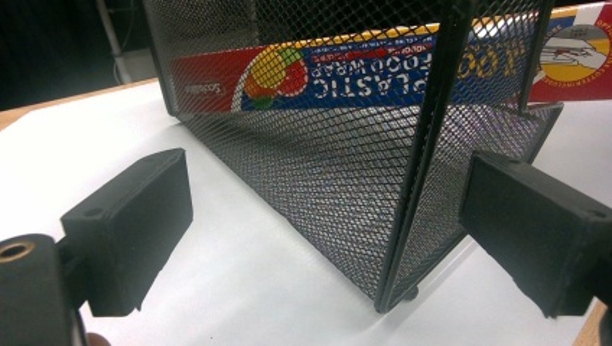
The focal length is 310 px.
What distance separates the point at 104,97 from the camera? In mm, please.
Maybe 419 millimeters.
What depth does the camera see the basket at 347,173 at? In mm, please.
I'd estimate 147 millimeters.
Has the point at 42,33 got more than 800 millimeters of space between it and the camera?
yep
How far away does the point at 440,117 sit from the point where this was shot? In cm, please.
The depth is 10 centimeters.
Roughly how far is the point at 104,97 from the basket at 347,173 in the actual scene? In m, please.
Close to 0.41 meters.
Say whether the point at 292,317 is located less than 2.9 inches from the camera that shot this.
nope
